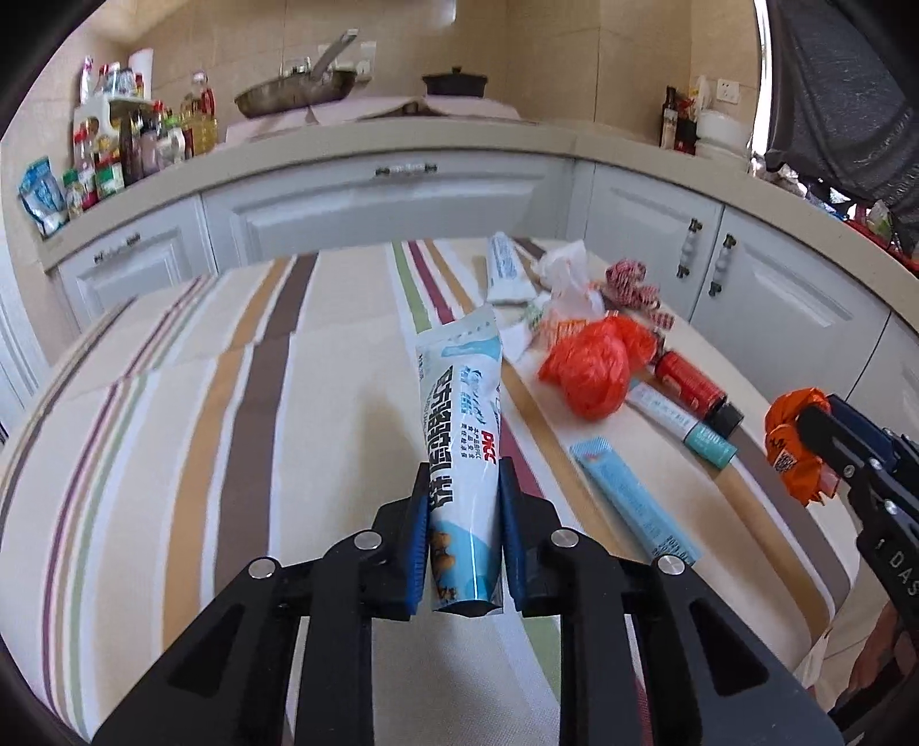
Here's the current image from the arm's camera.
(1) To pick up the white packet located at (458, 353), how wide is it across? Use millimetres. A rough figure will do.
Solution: 22 mm
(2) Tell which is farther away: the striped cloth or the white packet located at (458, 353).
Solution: The striped cloth
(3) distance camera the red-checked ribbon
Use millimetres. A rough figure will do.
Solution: 308 mm
